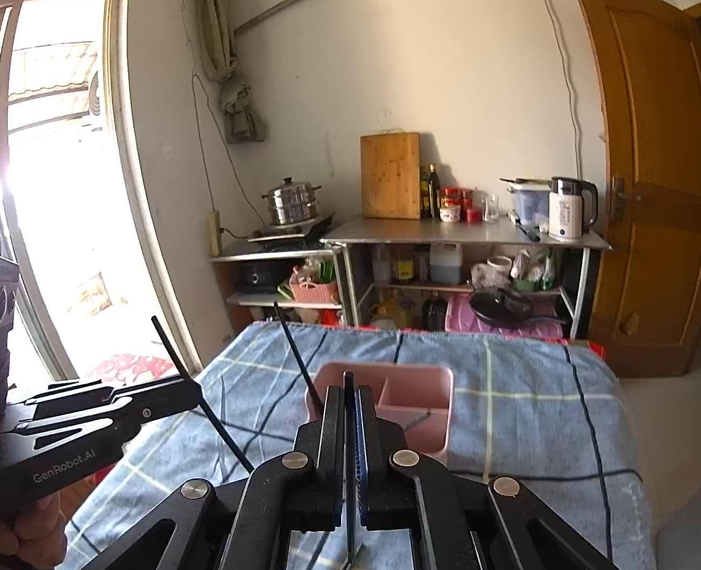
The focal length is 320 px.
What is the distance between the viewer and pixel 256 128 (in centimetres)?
167.4

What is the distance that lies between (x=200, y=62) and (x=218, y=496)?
75.95 inches

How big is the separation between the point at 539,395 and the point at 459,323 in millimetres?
953

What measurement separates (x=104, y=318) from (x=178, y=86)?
292.1 cm

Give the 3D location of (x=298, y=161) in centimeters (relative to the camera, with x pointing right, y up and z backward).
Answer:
(-29.0, 70.2, -172.3)

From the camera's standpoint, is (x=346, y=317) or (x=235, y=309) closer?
(x=346, y=317)

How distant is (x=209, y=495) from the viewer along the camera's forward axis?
5.8cm

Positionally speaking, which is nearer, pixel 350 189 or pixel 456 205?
pixel 456 205

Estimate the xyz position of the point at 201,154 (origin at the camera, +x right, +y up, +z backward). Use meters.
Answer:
(-0.754, 0.686, -1.430)

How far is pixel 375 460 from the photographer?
0.241 feet

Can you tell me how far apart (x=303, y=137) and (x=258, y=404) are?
1.550 m

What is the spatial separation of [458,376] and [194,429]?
0.449 meters

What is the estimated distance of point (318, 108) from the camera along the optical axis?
156.2cm

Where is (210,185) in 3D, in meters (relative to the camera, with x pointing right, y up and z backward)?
(-0.721, 0.531, -1.514)

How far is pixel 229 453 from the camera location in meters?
0.398

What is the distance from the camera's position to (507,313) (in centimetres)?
123.7

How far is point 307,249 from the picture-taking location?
1.368 meters

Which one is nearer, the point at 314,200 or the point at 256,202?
the point at 314,200

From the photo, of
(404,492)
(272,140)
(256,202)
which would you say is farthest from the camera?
(256,202)

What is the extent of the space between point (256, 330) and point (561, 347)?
2.144 feet

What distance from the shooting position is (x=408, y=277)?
5.312ft

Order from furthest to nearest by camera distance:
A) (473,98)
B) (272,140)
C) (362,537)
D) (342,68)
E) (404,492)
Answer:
(272,140)
(342,68)
(473,98)
(362,537)
(404,492)

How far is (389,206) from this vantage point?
157.9 centimetres
